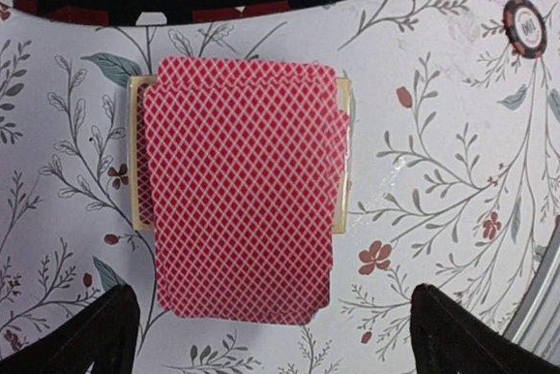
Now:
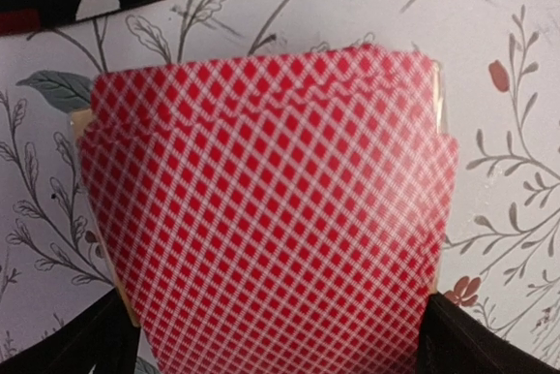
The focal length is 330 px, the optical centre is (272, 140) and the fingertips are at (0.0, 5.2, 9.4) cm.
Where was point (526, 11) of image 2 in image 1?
[431, 56]
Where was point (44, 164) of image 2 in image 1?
[89, 115]
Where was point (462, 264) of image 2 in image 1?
[375, 230]
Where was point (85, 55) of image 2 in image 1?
[137, 48]
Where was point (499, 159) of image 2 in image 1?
[402, 153]
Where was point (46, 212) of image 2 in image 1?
[81, 151]
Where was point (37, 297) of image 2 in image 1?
[49, 222]
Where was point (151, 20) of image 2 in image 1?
[184, 35]
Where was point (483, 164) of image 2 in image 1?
[389, 155]
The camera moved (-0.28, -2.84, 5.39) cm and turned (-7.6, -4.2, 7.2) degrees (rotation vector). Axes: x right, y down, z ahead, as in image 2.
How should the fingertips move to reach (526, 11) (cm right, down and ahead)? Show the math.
Same point in image 1: (431, 56)
Lens distortion: too large to triangulate
Depth ≈ 8.5 cm
Right of the camera ≈ 8.8 cm
Down from the camera ≈ -4.5 cm
Offset = (right, down, depth) − fingertips = (8.8, -4.5, 8.5) − (0.0, 5.2, 9.4) = (8.8, -9.7, -0.9) cm
If I closed now, would that point be between the fingertips? no
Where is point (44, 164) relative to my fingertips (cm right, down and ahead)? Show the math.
Same point in image 1: (89, 115)
Lens distortion: significant, but it mostly cancels in the depth
With the camera's turn undone = (89, 115) rotated by (7.6, 4.2, -7.2) degrees = (113, 93)
Parallax in y = 93 − 164 = -71 px
Pixels from centre = 93 − 140 = -47 px
Depth = (focal length × move down − pixels from centre × move ahead) ÷ parallax = (330 × (-2.84) − (-47) × 5.39) ÷ (-71) = (-937.2 − (-253.33)) ÷ (-71) = -683.87 ÷ (-71) = 9.6 cm
Right of the camera ≈ -8.0 cm
Down from the camera ≈ 0.8 cm
Offset = (right, down, depth) − fingertips = (-8.0, 0.8, 9.6) − (0.0, 5.2, 9.4) = (-8.0, -4.4, 0.2) cm
If I closed now, would that point be between the fingertips? no
